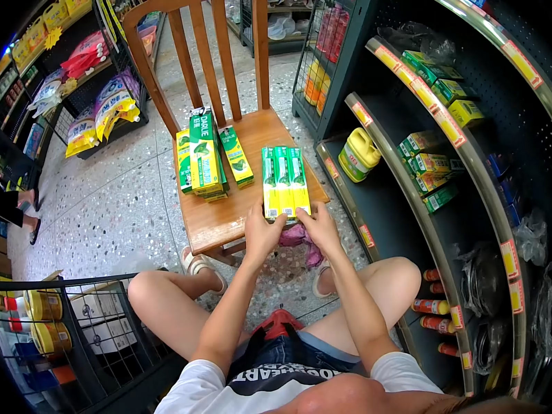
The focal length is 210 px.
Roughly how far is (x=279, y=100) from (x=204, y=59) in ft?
2.87

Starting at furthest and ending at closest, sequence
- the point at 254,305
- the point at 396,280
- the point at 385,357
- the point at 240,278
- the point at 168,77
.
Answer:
the point at 168,77, the point at 254,305, the point at 396,280, the point at 240,278, the point at 385,357

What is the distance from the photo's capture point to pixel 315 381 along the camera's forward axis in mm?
225

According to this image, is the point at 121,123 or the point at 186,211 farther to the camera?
the point at 121,123

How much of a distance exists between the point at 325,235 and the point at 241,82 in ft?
4.24

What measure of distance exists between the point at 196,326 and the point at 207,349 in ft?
0.46

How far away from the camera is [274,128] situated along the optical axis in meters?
0.63

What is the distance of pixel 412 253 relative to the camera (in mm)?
774

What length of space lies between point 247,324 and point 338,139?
91.6cm

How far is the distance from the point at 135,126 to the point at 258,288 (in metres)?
1.22

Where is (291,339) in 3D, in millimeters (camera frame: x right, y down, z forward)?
(37, 349, 478)

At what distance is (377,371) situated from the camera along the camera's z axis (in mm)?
233

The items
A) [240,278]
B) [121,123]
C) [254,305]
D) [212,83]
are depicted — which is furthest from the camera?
[121,123]

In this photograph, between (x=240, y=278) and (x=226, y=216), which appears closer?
(x=240, y=278)

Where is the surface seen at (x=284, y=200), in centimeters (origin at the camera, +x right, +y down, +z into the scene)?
(2.0, -1.5, 47.5)

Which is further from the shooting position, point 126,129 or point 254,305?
point 126,129

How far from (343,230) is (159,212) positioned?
89.3 cm

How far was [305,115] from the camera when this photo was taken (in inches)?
40.07

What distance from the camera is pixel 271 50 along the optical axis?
1360 mm

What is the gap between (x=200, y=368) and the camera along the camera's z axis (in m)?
0.24

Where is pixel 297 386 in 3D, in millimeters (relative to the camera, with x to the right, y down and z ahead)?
(26, 251, 216)

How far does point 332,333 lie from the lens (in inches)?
18.10

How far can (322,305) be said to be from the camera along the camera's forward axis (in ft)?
2.67
